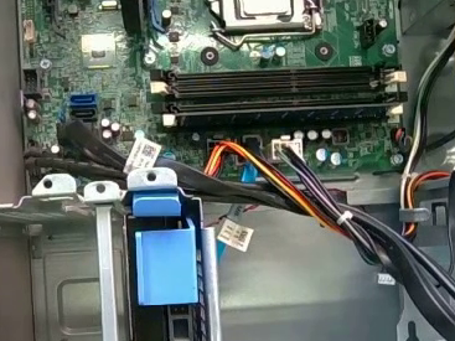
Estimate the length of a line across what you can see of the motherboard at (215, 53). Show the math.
True span: about 24.3 cm
Opposite edges: (21, 53), (397, 53)
Span in pixels = 397 - 21 = 376 px
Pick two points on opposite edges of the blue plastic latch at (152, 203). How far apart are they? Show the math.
True span: about 1.6 cm
Opposite edges: (132, 203), (180, 203)
Span in pixels = 180 - 132 = 48 px
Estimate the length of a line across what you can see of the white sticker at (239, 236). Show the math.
True span: about 1.7 cm
Opposite edges: (221, 229), (249, 241)
Span in pixels = sqrt((249 - 221)^2 + (241 - 229)^2) = 30 px
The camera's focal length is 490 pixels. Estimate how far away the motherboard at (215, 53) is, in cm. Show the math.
Distance from the camera = focal length * true span / span in pixels = 490 * 24.3 / 376 = 31.7 cm
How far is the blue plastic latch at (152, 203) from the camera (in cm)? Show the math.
Distance from the camera = focal length * true span / span in pixels = 490 * 1.6 / 48 = 16.3 cm
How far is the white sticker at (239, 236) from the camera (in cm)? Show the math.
Distance from the camera = focal length * true span / span in pixels = 490 * 1.7 / 30 = 27.8 cm
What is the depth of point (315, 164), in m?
0.318
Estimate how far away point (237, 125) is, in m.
0.310
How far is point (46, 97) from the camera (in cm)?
30.9
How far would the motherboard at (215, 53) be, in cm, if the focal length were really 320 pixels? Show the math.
Distance from the camera = focal length * true span / span in pixels = 320 * 24.3 / 376 = 20.7 cm
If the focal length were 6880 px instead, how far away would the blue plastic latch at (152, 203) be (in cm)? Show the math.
Distance from the camera = focal length * true span / span in pixels = 6880 * 1.6 / 48 = 229.3 cm
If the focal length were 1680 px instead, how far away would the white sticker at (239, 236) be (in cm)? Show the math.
Distance from the camera = focal length * true span / span in pixels = 1680 * 1.7 / 30 = 95.2 cm
